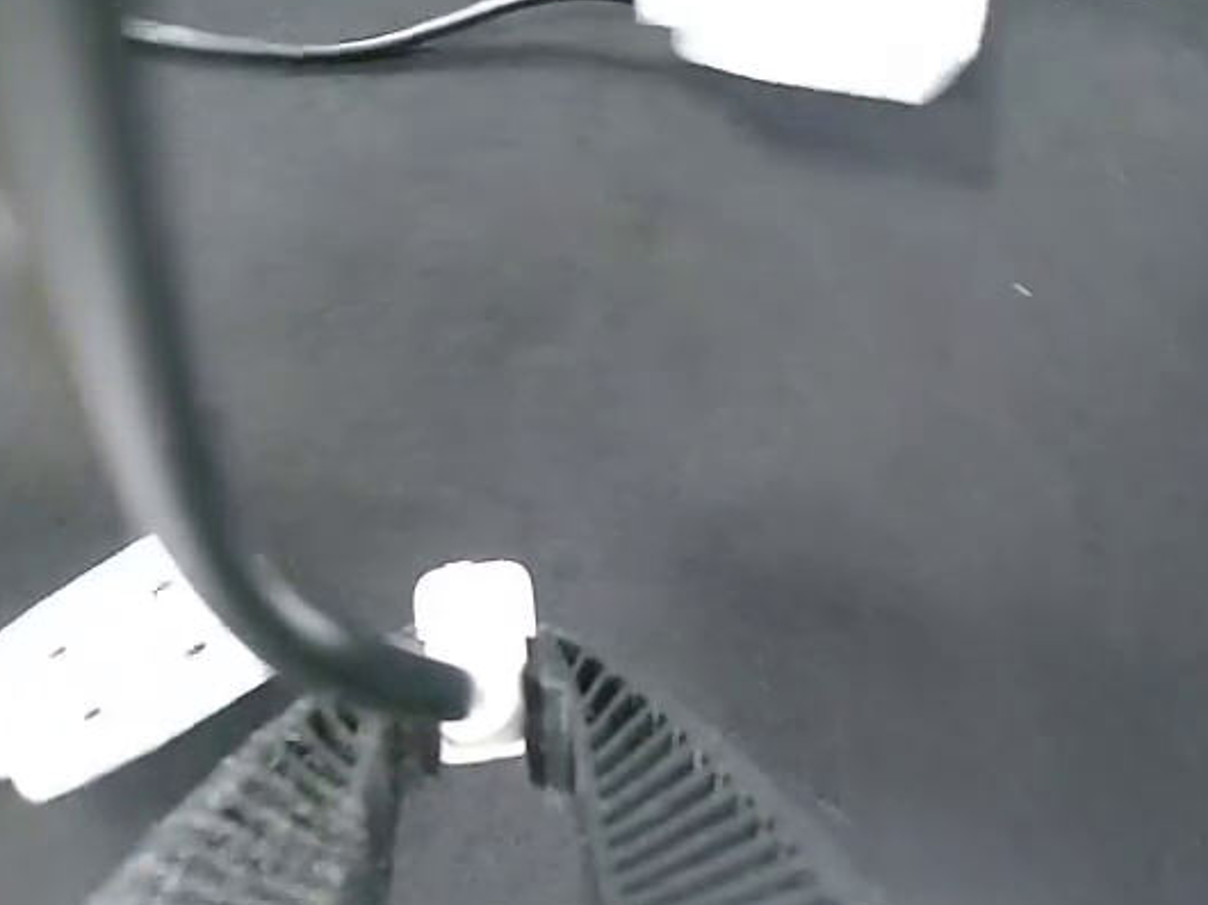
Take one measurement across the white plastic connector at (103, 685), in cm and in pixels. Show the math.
Physical size ≈ 3.4 cm
Opposite edges: (50, 597), (145, 752)
Size in the image = √((145 − 50)² + (752 − 597)²) = 182 px
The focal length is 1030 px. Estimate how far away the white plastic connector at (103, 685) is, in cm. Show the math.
Distance = focal length × physical size / size in the image = 1030 × 3.4 / 182 = 19.2 cm
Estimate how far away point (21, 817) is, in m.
0.19
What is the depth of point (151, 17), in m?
0.21
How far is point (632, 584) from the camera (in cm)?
18.9
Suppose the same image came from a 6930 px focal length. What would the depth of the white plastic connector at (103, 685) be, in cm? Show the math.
Distance = focal length × physical size / size in the image = 6930 × 3.4 / 182 = 129.5 cm
